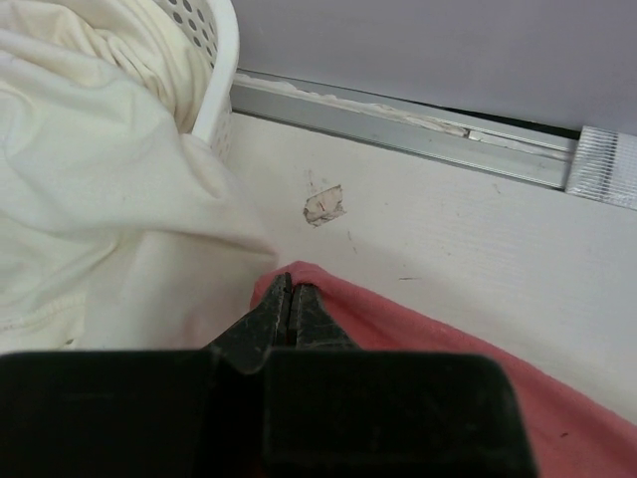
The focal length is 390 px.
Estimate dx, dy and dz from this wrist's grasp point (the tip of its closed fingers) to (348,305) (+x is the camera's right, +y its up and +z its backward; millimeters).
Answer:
(23, -13, -34)

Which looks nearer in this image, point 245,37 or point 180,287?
point 180,287

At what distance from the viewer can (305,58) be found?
284mm

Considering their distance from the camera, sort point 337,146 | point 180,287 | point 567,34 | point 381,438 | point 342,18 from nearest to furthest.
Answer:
point 381,438
point 180,287
point 567,34
point 342,18
point 337,146

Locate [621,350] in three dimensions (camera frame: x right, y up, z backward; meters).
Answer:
(0.178, -0.061, -0.221)

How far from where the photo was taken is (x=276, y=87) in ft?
1.020

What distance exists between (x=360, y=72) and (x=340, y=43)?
1.15 inches

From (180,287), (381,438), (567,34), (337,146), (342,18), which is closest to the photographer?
(381,438)

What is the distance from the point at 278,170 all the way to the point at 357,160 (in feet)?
0.179

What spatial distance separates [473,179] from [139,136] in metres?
0.201

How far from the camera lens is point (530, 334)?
0.746 feet

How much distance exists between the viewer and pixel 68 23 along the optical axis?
8.43 inches

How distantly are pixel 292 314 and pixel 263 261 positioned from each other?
8.6cm

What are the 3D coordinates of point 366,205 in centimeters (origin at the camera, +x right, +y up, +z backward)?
(3.7, 2.4, -25.7)

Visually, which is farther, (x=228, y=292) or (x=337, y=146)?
(x=337, y=146)

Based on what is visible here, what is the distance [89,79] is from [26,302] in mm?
132

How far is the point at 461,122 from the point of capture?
0.956 feet

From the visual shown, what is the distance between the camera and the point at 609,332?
225 millimetres

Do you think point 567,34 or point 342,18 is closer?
point 567,34

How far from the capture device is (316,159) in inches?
10.56

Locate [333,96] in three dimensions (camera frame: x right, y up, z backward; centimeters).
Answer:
(1.8, 11.5, -30.5)

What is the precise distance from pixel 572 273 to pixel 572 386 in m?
0.066

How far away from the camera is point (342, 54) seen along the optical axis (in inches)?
10.63

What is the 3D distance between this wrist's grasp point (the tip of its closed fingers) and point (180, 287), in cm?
5.2

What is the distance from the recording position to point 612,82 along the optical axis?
228 mm

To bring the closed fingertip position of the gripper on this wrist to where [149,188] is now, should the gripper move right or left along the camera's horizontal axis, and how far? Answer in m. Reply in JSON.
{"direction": "left", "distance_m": 0.058}

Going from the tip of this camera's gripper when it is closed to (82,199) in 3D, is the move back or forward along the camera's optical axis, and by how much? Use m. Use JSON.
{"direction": "forward", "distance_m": 0.019}
